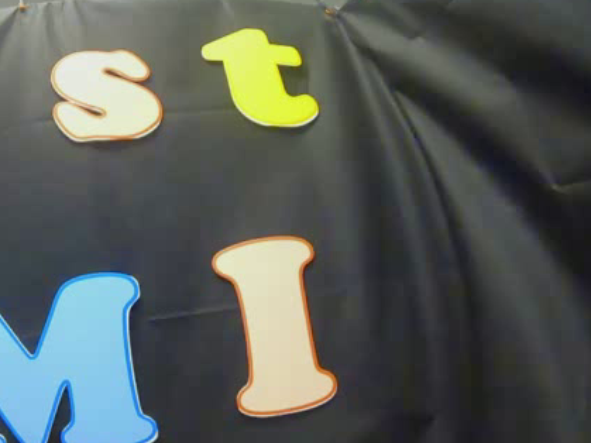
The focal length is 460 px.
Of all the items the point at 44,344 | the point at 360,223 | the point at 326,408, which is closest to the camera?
the point at 44,344

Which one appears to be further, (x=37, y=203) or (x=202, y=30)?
(x=202, y=30)

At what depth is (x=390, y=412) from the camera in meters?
0.714

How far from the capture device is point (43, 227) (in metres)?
0.594

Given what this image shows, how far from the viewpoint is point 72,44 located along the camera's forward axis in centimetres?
73.4

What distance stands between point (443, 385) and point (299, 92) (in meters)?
0.630

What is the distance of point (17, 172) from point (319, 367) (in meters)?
0.586

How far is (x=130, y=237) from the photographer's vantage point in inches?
25.26

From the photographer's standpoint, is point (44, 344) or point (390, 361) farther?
point (390, 361)

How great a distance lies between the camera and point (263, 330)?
674 millimetres

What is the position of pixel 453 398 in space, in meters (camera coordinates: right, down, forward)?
(0.310, 0.304, 0.726)

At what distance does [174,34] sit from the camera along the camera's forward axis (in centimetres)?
82.0

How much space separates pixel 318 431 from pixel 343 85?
2.341ft

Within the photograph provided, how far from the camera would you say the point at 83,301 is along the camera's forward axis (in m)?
0.583

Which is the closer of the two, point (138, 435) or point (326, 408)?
point (138, 435)

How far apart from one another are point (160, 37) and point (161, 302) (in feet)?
1.894

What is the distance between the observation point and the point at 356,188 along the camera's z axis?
2.677 ft

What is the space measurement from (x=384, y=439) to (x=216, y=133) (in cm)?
63.6

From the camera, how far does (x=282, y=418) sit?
2.126 ft

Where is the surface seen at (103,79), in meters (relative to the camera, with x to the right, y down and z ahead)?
(-0.298, -0.297, 0.725)

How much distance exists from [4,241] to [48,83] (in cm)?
33.4

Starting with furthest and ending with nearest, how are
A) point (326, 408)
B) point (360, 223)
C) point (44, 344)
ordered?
1. point (360, 223)
2. point (326, 408)
3. point (44, 344)

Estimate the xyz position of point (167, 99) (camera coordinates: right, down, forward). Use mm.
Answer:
(-197, -244, 750)
